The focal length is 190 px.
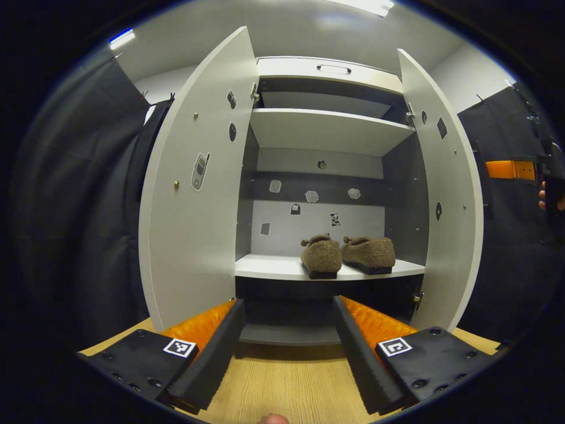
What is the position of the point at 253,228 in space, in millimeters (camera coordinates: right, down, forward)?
(-109, 68, 692)

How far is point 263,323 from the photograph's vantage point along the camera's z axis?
48.2cm

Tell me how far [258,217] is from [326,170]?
326 millimetres

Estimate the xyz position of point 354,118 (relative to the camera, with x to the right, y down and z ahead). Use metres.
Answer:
(0.201, -0.302, 0.442)

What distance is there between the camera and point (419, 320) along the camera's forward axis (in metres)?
0.313

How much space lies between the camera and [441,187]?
33.4cm

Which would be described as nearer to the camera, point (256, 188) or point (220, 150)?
point (220, 150)

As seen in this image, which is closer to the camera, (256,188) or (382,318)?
(382,318)

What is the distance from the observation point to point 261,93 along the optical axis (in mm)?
549

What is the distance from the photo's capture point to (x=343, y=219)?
0.677 metres

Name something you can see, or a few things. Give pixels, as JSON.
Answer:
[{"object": "wooden floor", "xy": [289, 383]}]

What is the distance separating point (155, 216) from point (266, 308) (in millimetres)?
562

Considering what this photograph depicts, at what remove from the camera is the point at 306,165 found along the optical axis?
0.689 metres

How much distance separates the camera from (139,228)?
13.5cm

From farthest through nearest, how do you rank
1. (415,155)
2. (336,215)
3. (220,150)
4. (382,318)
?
(336,215) → (415,155) → (220,150) → (382,318)

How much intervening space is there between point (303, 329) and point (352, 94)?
0.882 meters

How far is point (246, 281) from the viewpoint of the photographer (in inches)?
24.84

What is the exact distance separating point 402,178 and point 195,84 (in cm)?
63.0
